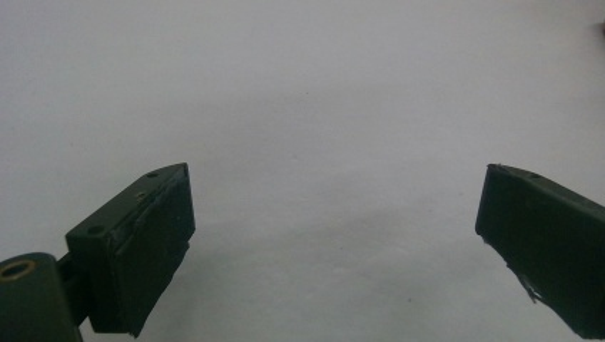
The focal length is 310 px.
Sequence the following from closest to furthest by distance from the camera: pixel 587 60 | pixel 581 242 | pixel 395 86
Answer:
pixel 581 242 < pixel 395 86 < pixel 587 60

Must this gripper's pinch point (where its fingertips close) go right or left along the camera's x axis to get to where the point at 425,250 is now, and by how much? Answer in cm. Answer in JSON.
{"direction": "right", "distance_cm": 3.8}

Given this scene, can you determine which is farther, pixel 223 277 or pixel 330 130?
pixel 330 130

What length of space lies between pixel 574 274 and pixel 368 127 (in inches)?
3.78

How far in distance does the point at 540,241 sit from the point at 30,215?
0.515 ft

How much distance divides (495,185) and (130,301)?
95 mm

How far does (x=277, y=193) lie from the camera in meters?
0.12

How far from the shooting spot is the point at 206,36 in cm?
16.7

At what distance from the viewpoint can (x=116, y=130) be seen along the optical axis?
130 millimetres

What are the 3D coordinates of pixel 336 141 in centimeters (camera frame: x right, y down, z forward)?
(1.5, -1.3, 14.1)

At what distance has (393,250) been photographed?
11.8cm

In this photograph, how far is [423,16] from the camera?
0.660ft

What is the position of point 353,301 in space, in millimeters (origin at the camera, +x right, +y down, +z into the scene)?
(18, 45, 107)

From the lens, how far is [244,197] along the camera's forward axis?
0.12m

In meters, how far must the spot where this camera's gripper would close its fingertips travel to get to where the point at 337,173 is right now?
0.02

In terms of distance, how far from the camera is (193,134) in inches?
5.27

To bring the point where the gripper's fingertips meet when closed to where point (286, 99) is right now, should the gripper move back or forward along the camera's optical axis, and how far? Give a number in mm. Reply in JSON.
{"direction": "forward", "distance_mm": 37}

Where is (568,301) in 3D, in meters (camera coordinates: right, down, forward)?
(0.059, 0.029, 0.068)

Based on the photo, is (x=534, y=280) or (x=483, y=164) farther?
(x=483, y=164)

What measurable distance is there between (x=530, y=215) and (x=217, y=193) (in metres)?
0.10

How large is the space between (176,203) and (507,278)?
0.400 ft

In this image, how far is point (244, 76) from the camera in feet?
0.51

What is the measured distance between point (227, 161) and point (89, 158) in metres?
0.05

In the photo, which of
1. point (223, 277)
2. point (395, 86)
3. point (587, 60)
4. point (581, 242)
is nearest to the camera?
point (581, 242)

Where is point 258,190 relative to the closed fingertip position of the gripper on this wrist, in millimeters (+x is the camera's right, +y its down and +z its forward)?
(-27, 0, 11)

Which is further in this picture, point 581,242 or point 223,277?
point 223,277

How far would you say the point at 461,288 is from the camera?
0.372 ft
